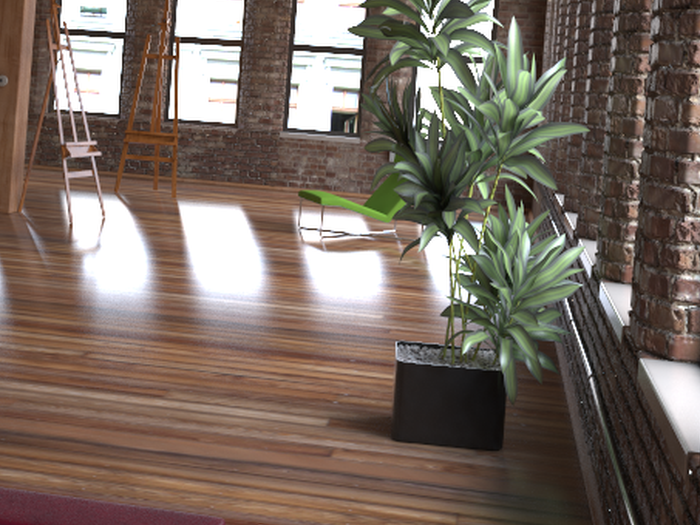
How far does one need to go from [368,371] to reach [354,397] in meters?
0.57

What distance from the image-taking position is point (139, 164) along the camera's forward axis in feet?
53.8

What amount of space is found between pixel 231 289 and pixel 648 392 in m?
5.35

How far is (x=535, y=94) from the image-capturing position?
16.6 feet

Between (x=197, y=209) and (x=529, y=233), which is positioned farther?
(x=197, y=209)

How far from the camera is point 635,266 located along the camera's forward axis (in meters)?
4.03

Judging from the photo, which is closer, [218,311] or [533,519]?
[533,519]

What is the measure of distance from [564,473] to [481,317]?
0.62 meters

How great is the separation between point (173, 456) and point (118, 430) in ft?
1.20

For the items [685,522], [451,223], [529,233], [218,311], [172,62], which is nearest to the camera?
[685,522]

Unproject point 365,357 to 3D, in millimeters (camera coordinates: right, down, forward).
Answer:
(71, 462, 6925)

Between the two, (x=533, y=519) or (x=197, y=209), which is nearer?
(x=533, y=519)

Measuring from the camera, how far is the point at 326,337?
7.36m

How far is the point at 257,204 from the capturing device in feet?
46.7

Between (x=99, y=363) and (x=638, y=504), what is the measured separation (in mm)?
3226

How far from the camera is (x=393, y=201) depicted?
1201cm

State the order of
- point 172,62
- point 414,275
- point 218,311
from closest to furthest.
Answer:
point 218,311, point 414,275, point 172,62

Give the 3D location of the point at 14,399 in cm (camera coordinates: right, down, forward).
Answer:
(-134, 54, 549)

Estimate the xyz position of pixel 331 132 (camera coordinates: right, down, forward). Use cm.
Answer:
(-22, -155, 1625)

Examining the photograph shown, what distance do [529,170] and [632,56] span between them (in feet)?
1.98

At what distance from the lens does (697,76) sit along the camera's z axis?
12.0ft

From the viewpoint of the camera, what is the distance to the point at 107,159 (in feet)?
53.9

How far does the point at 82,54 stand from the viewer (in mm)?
16472
